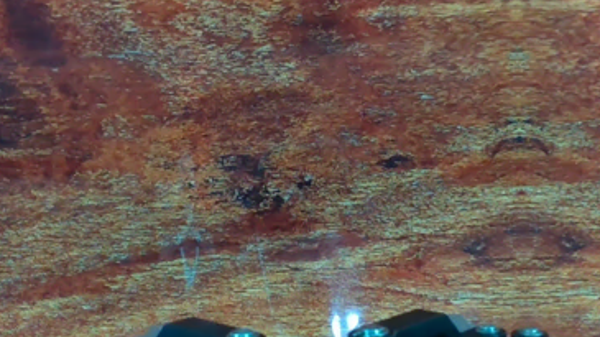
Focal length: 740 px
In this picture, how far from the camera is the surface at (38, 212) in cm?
44.9 centimeters

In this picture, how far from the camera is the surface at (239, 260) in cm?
45.2 centimeters

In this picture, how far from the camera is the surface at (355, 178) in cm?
44.9 centimeters

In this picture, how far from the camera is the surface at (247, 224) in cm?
45.0 centimeters

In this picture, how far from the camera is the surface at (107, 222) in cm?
44.9 centimeters

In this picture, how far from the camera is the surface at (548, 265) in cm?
45.3 centimeters

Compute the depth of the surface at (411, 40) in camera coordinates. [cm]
44.3 centimeters

